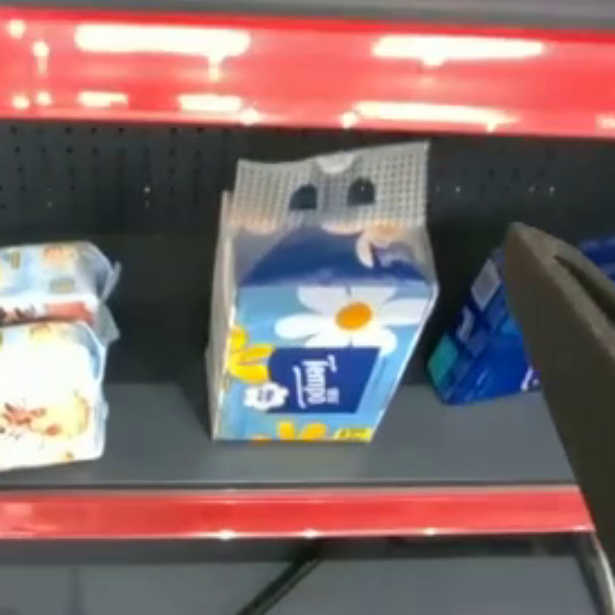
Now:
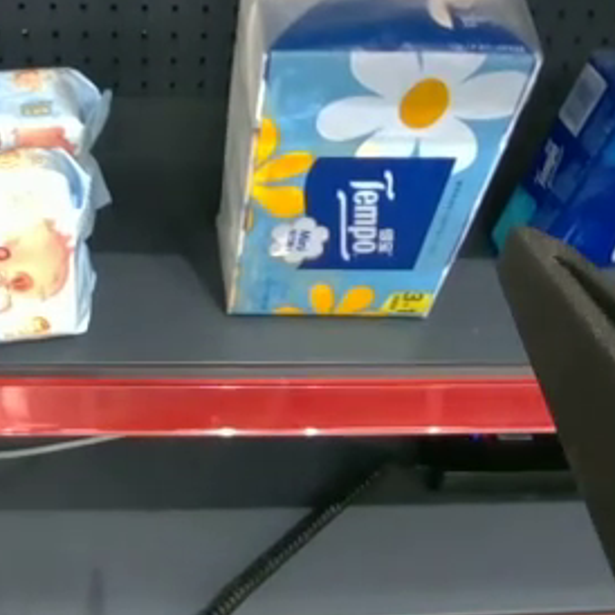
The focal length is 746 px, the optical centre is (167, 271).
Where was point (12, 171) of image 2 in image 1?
[45, 344]
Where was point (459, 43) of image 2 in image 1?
[376, 279]
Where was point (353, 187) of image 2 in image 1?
[305, 364]
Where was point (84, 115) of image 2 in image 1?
[99, 287]
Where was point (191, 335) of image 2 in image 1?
[184, 458]
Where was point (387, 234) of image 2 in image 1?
[333, 391]
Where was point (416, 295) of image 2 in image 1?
[359, 428]
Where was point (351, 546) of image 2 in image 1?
[324, 597]
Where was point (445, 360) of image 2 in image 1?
[383, 479]
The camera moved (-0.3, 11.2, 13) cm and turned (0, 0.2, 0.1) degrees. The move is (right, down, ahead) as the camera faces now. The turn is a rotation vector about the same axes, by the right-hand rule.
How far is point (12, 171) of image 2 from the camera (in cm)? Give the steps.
Match in image 1: (45, 344)
Lens distortion: small
With the camera's turn undone = (45, 344) rotated by (0, -0.2, -0.1) degrees = (42, 344)
Parallax in y = 344 - 171 = 173 px
Pixels from centre = 344 - 271 = 73 px
Depth = (focal length * move down - pixels from centre * move ahead) / parallax = (746 * 11.2 - 73 * 13) / 173 = (8355.2 - 949) / 173 = 7406.2 / 173 = 42.8 cm
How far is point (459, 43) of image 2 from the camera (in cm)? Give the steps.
Match in image 1: (376, 279)
Lens distortion: small
With the camera's turn undone = (376, 279) rotated by (0, -0.2, -0.1) degrees = (373, 279)
Parallax in y = 279 - 43 = 236 px
Pixels from centre = 279 - 271 = 8 px
Depth = (focal length * move down - pixels from centre * move ahead) / parallax = (746 * 11.2 - 8 * 13) / 236 = (8355.2 - 104) / 236 = 8251.2 / 236 = 35.0 cm
